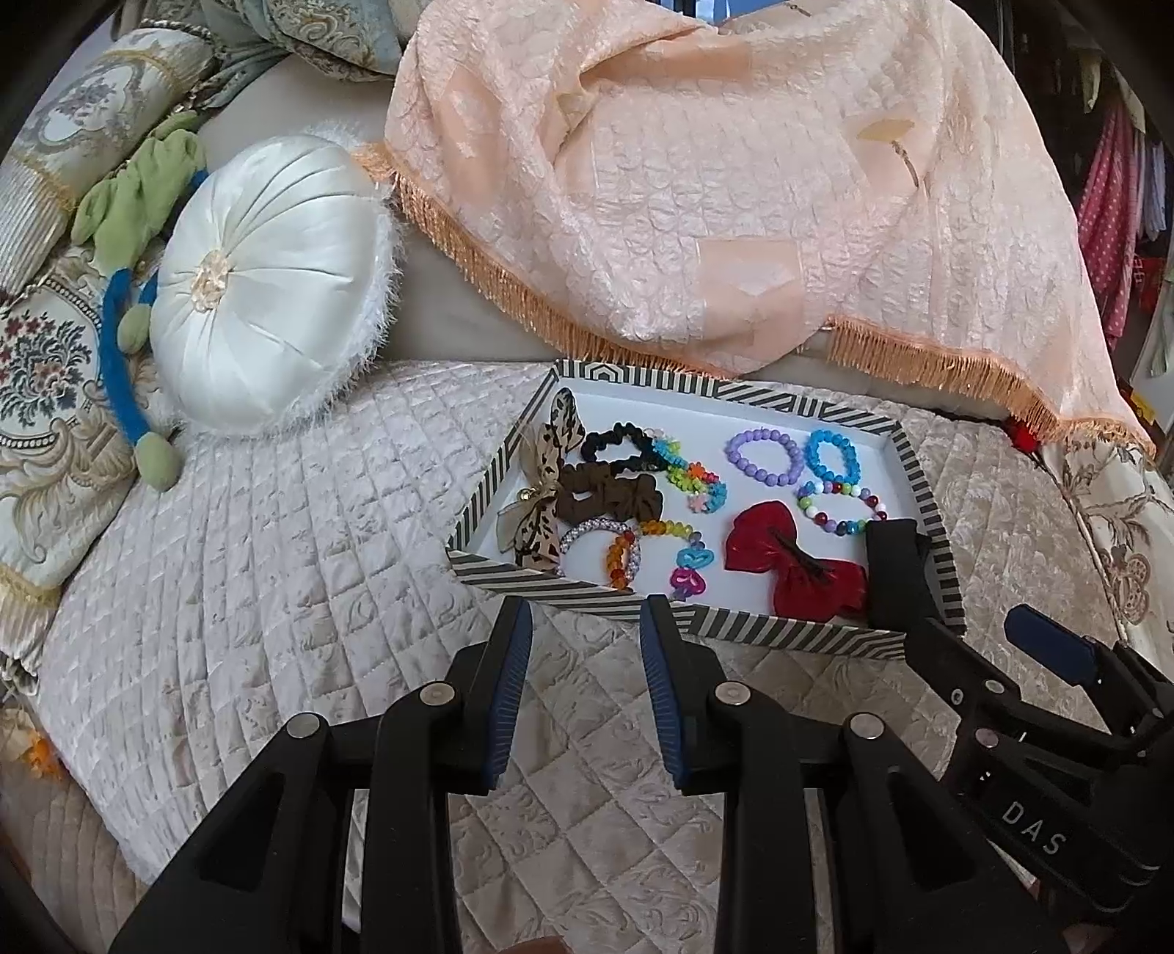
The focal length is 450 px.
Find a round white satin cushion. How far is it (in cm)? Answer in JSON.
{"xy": [271, 306], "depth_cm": 33.7}
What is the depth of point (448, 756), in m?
0.07
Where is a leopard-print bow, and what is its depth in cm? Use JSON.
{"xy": [527, 531], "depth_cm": 28.0}
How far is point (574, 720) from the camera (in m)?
0.22
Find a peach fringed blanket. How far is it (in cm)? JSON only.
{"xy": [654, 187], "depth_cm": 36.9}
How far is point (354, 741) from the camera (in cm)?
6.8
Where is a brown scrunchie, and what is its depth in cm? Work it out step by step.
Position in the image: (621, 498)
Edges: (557, 495), (658, 489)
Apparent size = sqrt((658 - 557)**2 + (495 - 489)**2) = 101 px
True size ~ 7.0 cm
Depth = focal length * true size / apparent size = 450 * 7.0 / 101 = 31.2 cm
